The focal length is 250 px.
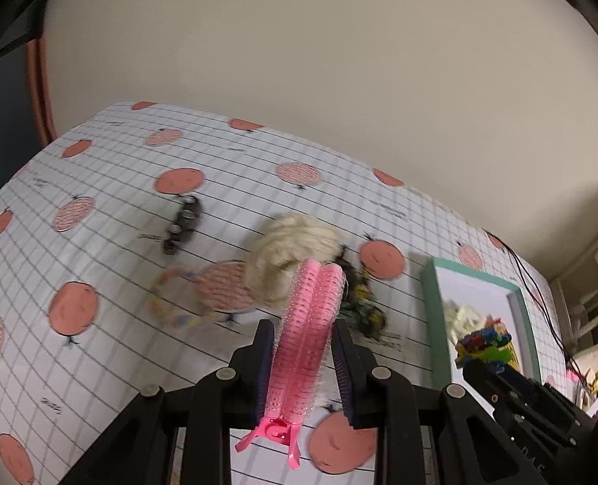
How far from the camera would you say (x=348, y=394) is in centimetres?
7.0

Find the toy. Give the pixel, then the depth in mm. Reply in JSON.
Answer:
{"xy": [485, 341], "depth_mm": 134}

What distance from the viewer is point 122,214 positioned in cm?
25.5

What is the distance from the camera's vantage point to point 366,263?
0.968 ft

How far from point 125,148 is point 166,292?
307 millimetres

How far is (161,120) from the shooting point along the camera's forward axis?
0.420 meters

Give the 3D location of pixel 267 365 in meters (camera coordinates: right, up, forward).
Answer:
(-0.012, -0.047, 0.087)

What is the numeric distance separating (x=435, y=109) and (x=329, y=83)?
20.8 centimetres

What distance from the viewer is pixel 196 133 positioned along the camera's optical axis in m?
0.403

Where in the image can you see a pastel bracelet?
(170, 297)

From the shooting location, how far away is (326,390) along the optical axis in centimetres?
19.0

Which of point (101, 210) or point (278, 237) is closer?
point (278, 237)

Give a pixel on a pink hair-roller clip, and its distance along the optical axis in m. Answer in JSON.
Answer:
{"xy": [305, 341], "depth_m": 0.108}

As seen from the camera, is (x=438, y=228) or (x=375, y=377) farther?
(x=438, y=228)

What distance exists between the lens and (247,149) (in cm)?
39.6

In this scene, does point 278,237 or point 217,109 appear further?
point 217,109

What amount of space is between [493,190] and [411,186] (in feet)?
0.699

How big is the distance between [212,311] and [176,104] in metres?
0.535

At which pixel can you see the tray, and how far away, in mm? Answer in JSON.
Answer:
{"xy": [432, 305], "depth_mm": 260}

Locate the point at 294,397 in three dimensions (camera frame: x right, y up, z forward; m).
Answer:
(-0.002, -0.068, 0.095)

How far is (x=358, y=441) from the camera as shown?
0.163 metres
